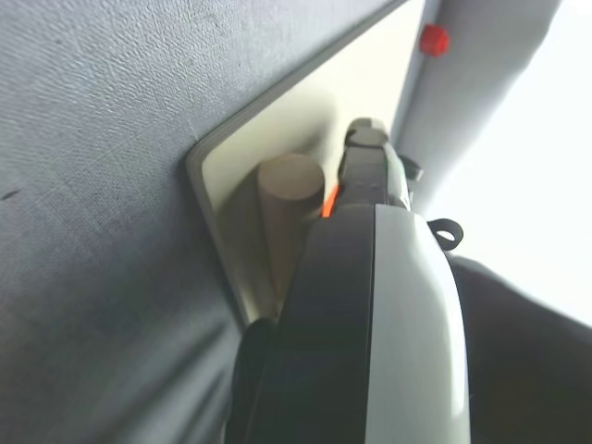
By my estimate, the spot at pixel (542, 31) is 25.1 cm from the camera.
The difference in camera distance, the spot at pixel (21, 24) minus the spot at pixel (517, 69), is -21.9 cm.
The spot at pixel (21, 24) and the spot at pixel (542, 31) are 34.1 cm apart.
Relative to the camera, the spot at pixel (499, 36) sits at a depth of 25.8 cm.
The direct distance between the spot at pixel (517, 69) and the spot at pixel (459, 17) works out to 7.3 cm.
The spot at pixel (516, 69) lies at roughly 27.3 cm from the camera.
